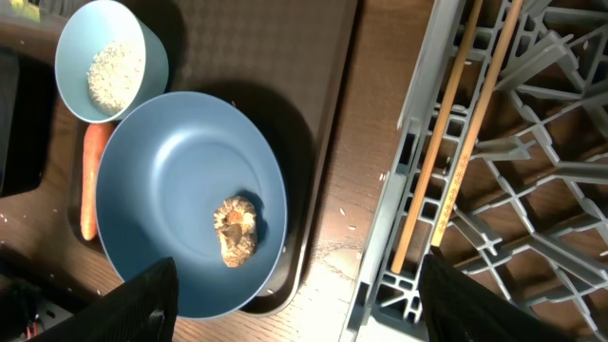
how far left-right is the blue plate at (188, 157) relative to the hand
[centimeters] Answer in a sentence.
Relative to the jaws, the side-to-side position of the blue plate at (188, 157) is 11.7 centimeters left.
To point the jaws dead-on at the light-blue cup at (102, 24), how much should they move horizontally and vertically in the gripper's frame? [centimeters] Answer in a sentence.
To line the gripper up with the light-blue cup at (102, 24) in its own frame, it should move 20.9 centimeters left and 7.7 centimeters up.
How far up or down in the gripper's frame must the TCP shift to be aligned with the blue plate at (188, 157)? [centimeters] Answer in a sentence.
In the gripper's own frame, the vertical correction needed to align with the blue plate at (188, 157) is 4.9 centimeters down.
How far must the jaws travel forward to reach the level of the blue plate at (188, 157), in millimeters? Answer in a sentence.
In the pointing direction, the distance still to close between the jaws and the blue plate at (188, 157) is 221 millimeters.
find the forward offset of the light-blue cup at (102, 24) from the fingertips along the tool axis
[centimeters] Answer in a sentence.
Only counting the approach direction, the light-blue cup at (102, 24) is forward of the fingertip plane by 27.8 centimeters.
